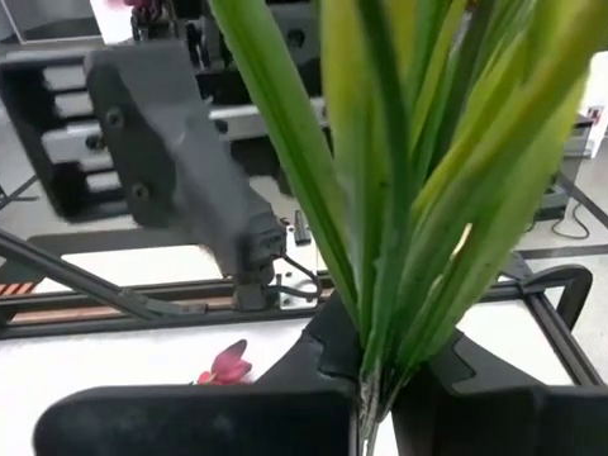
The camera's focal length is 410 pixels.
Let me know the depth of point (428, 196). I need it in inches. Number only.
2.8
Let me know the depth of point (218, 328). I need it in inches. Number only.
21.6
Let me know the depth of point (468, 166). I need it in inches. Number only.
2.6
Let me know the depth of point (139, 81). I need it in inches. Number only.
5.0
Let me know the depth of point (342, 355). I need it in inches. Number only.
2.6
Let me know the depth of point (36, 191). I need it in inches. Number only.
114.3
